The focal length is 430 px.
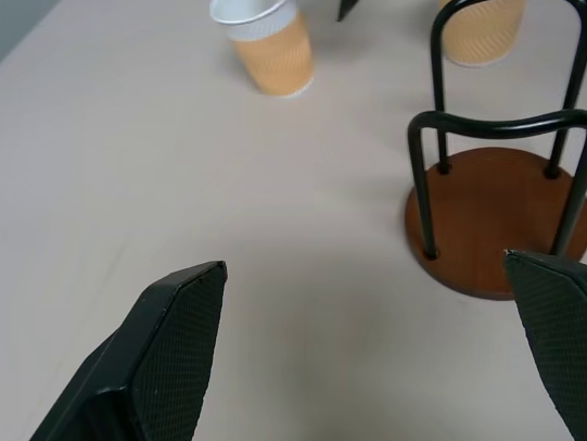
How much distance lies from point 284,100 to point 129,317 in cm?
32.3

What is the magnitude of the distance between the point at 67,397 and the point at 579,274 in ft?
0.28

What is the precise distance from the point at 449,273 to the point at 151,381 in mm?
201

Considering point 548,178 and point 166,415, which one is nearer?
point 166,415

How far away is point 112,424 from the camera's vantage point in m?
0.06

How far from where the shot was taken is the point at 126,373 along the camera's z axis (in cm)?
6.2

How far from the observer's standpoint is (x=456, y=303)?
231 millimetres

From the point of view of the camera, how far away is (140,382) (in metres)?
0.06

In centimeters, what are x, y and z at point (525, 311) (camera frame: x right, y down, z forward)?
(5.2, 2.0, 9.3)

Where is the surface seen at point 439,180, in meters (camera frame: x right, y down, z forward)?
(0.093, -0.025, 0.268)

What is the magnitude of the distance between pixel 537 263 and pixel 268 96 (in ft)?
1.07

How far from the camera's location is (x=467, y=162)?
0.27m

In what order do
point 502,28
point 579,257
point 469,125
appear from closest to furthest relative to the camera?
1. point 469,125
2. point 579,257
3. point 502,28

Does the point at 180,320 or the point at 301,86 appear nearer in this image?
the point at 180,320

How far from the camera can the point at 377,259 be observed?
260 mm

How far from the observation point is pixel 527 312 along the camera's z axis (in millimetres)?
92

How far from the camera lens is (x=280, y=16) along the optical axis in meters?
0.32
